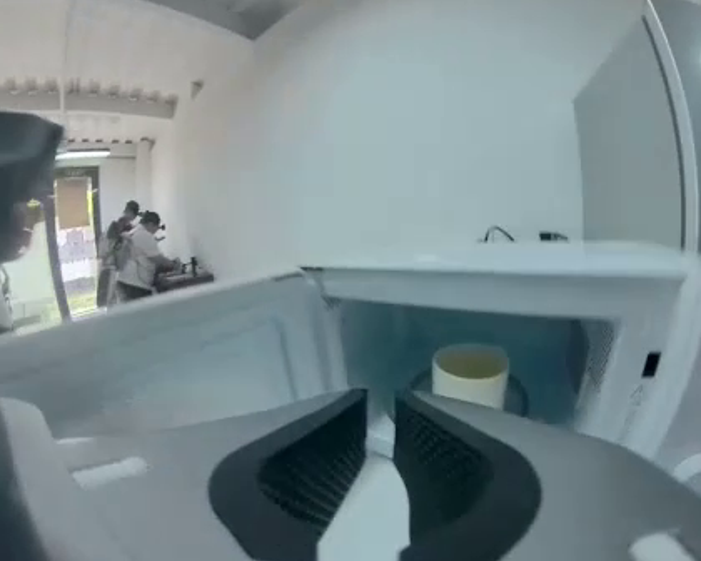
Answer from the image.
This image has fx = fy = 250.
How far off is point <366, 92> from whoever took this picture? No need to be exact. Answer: ~1151mm
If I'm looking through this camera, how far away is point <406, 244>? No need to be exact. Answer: ~1212mm
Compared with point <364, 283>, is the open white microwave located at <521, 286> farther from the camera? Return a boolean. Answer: false
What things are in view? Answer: Gripper, open microwave, pale cup, two people, white walls
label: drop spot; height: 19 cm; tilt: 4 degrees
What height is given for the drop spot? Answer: The height given for the drop spot is 19 cm.
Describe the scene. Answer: A gripper with dark, ridged fingertips faces an open white microwave with a pale cup inside. The room has white walls, and two people wearing dark caps stand near a surface in the background on the left. Daylight comes in through an opening behind them.
